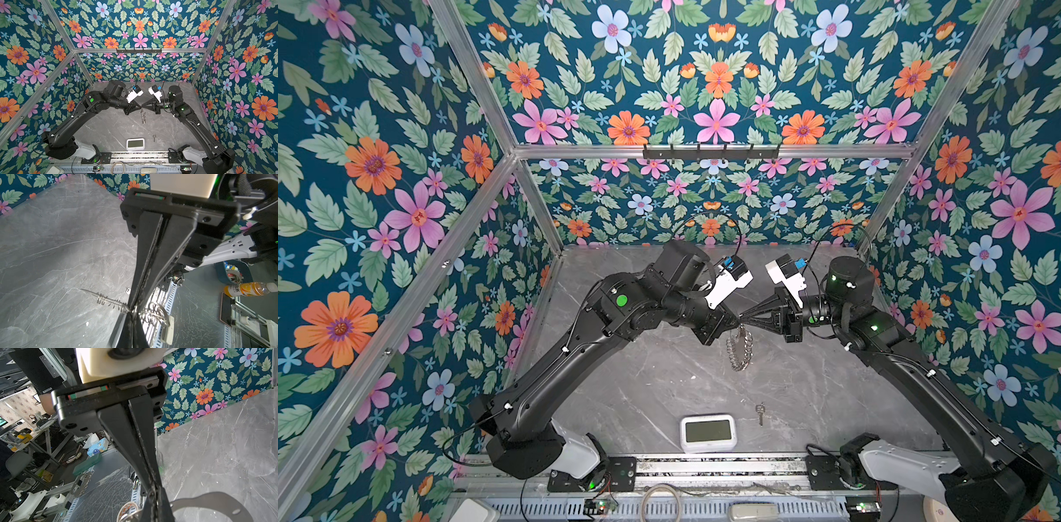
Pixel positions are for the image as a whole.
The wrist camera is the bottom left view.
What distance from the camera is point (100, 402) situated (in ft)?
0.35

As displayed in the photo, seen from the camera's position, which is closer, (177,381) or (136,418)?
(136,418)

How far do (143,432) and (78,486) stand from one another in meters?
0.84

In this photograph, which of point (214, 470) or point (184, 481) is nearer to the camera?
point (214, 470)

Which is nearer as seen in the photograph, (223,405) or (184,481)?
(184,481)

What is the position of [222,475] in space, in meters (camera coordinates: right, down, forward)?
(0.295, 0.135, 0.423)

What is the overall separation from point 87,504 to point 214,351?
0.95 metres

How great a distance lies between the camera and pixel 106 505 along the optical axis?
61.9cm

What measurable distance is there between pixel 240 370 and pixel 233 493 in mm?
591

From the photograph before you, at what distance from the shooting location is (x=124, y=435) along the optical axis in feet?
0.35

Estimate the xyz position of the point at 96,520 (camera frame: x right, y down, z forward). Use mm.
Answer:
(-172, 331, 591)

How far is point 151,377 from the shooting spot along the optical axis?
0.402 ft

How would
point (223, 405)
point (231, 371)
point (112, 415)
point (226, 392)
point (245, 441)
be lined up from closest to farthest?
point (112, 415) < point (245, 441) < point (231, 371) < point (226, 392) < point (223, 405)

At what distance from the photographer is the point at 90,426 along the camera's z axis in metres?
0.12

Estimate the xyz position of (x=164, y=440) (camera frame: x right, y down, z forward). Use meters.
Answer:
(0.150, 0.030, 0.714)

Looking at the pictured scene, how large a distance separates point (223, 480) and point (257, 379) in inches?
23.46

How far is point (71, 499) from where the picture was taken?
77.5 centimetres

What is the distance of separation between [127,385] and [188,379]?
0.65 metres

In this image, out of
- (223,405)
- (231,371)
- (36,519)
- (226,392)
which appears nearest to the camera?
(231,371)

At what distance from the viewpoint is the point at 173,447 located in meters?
0.64

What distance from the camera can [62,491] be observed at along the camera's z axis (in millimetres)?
865

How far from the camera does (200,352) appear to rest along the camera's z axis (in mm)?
562

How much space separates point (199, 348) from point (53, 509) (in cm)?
109.6
